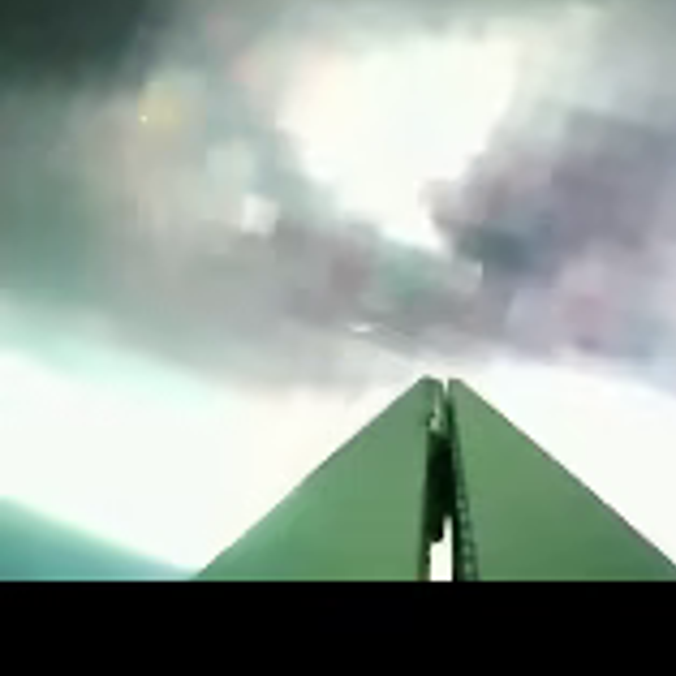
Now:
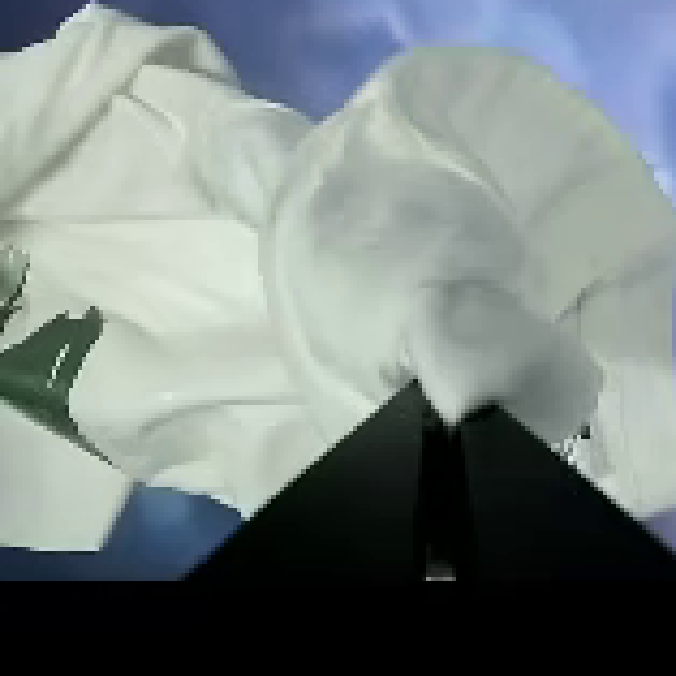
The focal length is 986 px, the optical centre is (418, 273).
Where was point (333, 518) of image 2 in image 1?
on the gripper
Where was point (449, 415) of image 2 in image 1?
moved
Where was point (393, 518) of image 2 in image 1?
on the gripper
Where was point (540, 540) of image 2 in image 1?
on the gripper
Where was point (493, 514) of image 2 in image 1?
on the gripper
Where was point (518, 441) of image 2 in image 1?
on the gripper
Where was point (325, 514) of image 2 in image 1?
on the gripper
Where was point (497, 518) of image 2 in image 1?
on the gripper
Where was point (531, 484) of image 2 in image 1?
on the gripper
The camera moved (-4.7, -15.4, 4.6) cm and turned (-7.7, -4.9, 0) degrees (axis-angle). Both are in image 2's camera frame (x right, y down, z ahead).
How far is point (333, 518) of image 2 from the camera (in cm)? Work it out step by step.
Match in image 1: it moves with the camera, so can't triangulate
Depth: about 11.1 cm
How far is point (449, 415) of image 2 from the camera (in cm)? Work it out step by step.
Match in image 1: it moved, so can't triangulate
Depth: about 14.8 cm
